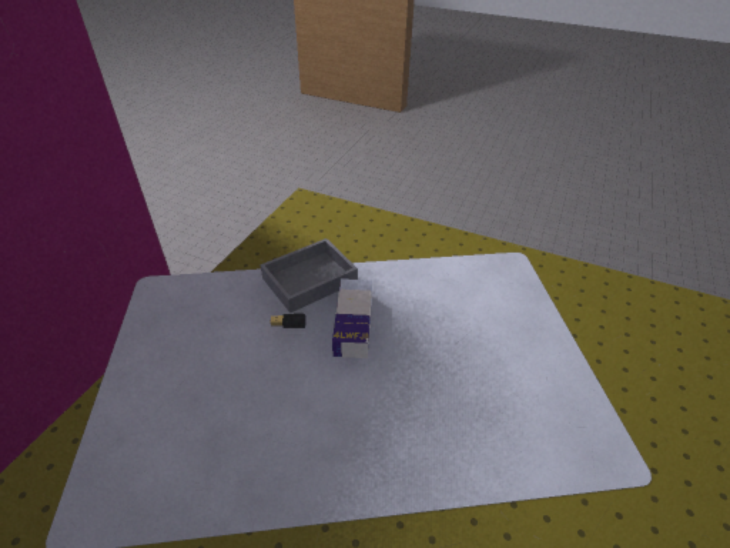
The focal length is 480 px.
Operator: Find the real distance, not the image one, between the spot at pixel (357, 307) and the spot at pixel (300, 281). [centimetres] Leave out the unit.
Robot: 8.7
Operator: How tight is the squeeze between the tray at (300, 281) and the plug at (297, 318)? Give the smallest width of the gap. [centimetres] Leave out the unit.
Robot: 0.9
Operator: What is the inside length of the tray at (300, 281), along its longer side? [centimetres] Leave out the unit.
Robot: 7.6
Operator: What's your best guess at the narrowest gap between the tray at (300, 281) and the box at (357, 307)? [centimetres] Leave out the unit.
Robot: 0.6
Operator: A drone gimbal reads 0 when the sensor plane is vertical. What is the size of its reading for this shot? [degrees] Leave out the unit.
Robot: 42
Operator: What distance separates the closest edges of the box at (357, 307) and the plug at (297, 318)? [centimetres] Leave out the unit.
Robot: 3.1
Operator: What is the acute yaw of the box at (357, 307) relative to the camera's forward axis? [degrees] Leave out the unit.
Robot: 3
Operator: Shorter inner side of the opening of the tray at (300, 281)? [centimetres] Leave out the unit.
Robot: 5.7
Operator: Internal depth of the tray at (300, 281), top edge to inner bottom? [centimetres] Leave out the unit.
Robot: 1.6
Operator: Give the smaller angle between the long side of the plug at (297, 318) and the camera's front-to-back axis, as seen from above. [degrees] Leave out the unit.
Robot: 87
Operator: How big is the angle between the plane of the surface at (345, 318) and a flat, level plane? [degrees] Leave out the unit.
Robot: 0
